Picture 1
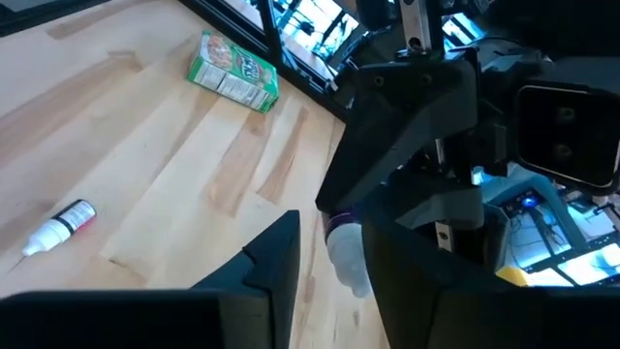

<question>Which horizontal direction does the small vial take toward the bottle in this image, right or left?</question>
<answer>Right</answer>
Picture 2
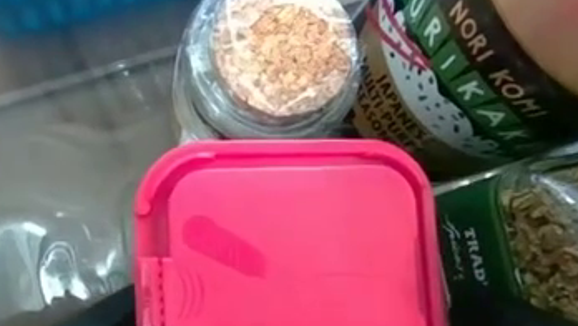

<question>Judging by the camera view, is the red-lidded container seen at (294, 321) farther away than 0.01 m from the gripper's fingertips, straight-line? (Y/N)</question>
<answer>Y</answer>
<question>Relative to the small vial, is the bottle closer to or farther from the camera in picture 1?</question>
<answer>Closer</answer>
